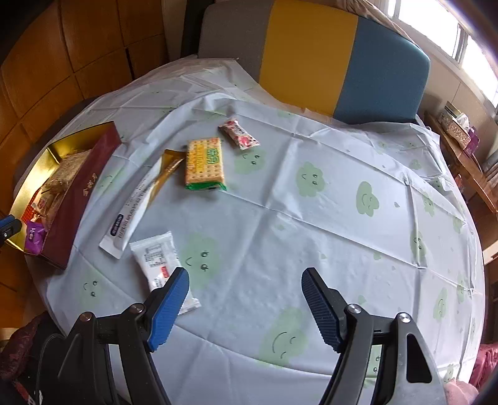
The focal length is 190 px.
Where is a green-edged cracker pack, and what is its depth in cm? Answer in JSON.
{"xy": [203, 165], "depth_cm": 24.0}
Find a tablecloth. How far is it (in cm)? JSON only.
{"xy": [312, 218], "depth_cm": 23.0}
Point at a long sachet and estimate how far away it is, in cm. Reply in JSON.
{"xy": [139, 199], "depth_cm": 21.3}
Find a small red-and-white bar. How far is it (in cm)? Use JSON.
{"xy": [237, 134], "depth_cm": 28.2}
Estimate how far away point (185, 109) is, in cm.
33.2
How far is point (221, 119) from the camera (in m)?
0.32
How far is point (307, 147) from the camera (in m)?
0.30
